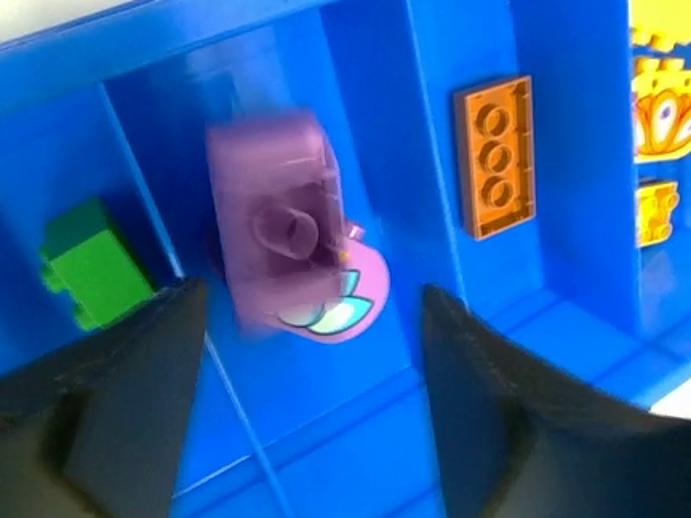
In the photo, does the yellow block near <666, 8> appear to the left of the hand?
nope
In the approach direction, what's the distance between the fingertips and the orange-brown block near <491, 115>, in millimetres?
117
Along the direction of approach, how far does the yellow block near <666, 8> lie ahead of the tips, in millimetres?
142
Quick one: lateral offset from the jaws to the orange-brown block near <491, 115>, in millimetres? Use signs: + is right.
69
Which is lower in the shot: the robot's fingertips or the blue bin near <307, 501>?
the blue bin near <307, 501>
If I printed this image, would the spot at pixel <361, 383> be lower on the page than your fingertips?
yep
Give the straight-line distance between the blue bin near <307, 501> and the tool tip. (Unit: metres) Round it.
0.13
